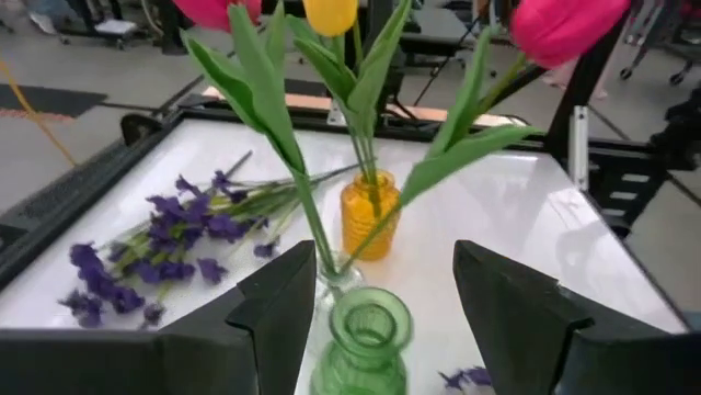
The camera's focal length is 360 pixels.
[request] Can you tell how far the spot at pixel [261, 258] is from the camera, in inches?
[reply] 16.8 inches
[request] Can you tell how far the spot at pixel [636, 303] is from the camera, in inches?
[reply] 16.3 inches
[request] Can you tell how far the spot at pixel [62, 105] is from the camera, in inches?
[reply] 103.9 inches
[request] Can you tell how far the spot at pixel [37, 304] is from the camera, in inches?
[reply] 13.9 inches
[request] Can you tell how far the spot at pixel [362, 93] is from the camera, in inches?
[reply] 10.7 inches
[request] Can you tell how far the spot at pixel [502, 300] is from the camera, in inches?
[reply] 3.2 inches
